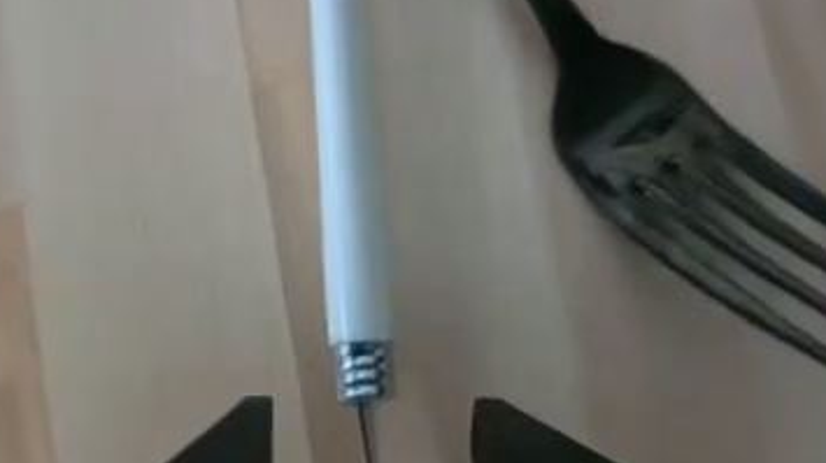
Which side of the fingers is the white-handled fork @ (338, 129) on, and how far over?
0.005 meters to the left
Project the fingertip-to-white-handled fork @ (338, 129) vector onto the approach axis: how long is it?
0.030 meters
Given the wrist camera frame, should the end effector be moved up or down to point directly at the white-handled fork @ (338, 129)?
Up
